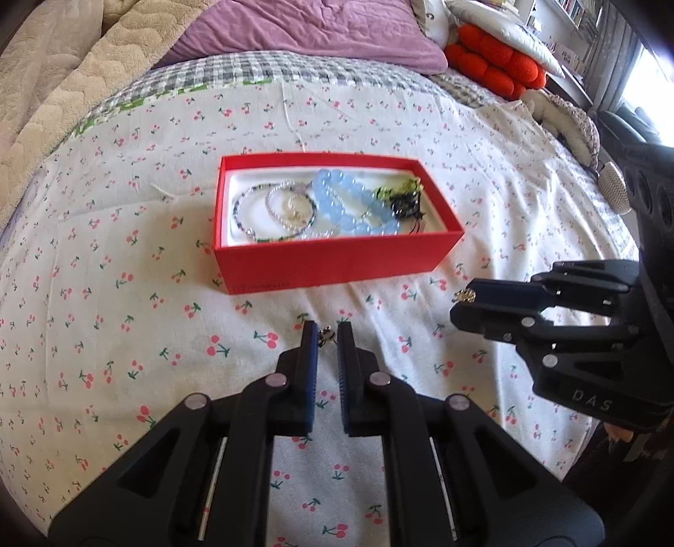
Is the red box located at [337, 263] out past 40 cm from the camera?
Answer: no
For this image, is the camera closer to the spot at [271, 430] or not, when compared with the spot at [116, 149]?
Answer: yes
Distance of the spot at [183, 169] from the lens? A rough figure will do. Answer in a sentence.
Answer: Looking through the camera, the spot at [183, 169] is about 22 cm away.
Measure how far the spot at [399, 257] and the red box located at [337, 263] are from each other. A rough figure will do. Answer in a sentence.
Answer: The spot at [399, 257] and the red box located at [337, 263] sit about 5 cm from each other.
Distance of the spot at [343, 182] from the lens? A rough figure will do. Answer in a sentence.
Answer: The distance from the camera to the spot at [343, 182] comes out to 21 cm.
How far from the camera would you say the spot at [467, 208] is? A rough figure will do. Answer in a sentence.
Answer: The range from the camera to the spot at [467, 208] is 27 cm.
From the spot at [271, 430], how far is the spot at [116, 149]? A rough figure will do. Answer in a sentence.
Answer: The distance separating the spot at [271, 430] and the spot at [116, 149] is roughly 37 cm.
How far does the spot at [399, 257] lie from the point of view of this shot? A rough figure will do. Answer in a sentence.
Answer: The spot at [399, 257] has a depth from the camera of 19 cm.
